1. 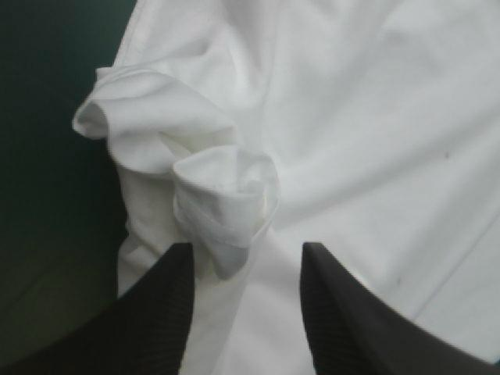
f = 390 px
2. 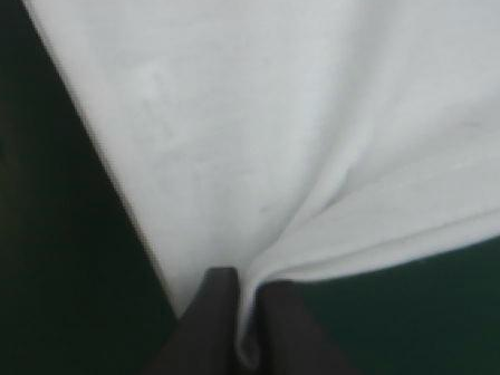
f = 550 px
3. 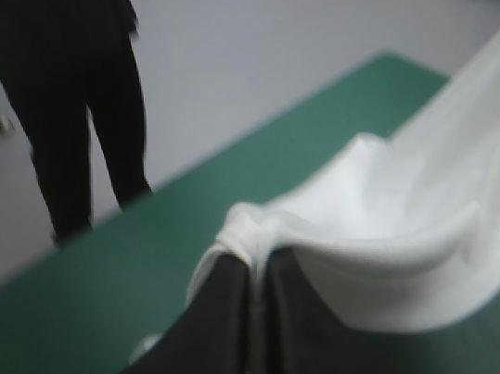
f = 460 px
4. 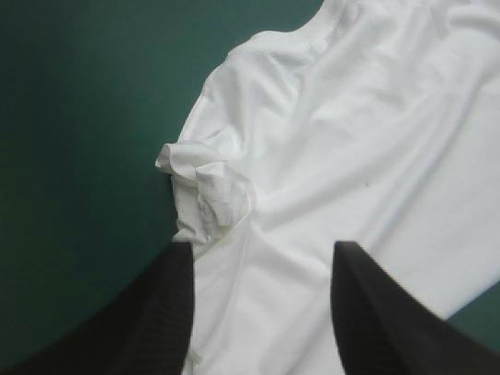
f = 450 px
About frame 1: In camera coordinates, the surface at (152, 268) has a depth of 0.098 m.
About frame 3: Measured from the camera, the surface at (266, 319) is 0.106 m away.
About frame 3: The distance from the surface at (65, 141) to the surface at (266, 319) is 1.348 m.
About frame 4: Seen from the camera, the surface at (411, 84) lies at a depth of 0.446 m.
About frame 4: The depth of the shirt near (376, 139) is 0.430 m.
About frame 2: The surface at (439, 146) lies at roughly 0.194 m from the camera.
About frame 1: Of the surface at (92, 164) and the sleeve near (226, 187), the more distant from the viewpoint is the surface at (92, 164).
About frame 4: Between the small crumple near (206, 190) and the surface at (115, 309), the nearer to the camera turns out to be the surface at (115, 309).
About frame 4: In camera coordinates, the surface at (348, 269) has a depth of 0.101 m.
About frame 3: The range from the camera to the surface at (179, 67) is 2.525 m.
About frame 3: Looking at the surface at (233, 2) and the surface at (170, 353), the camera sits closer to the surface at (170, 353).
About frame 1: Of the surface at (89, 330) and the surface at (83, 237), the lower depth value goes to the surface at (89, 330).
